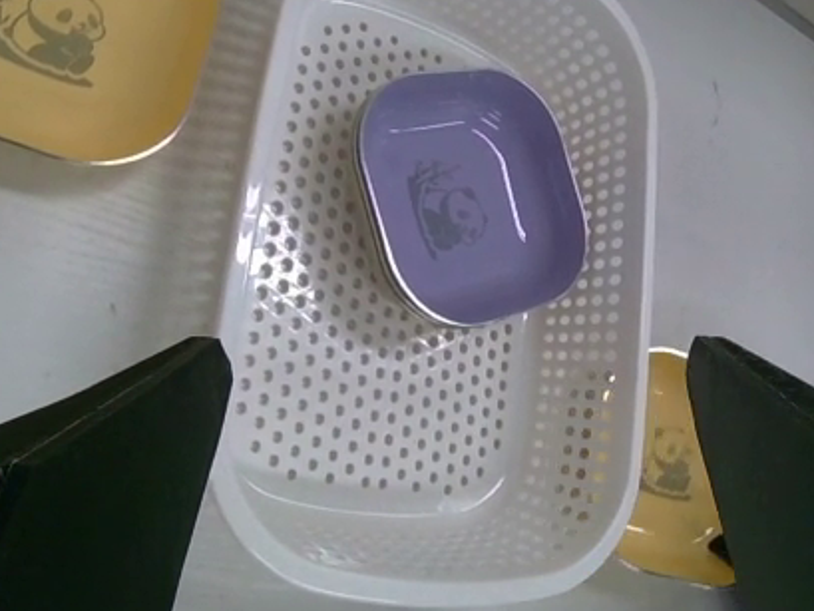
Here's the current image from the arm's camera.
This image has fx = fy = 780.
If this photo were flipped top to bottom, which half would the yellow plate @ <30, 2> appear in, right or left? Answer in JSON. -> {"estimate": "left"}
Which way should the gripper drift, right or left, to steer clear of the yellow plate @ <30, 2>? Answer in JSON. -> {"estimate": "right"}
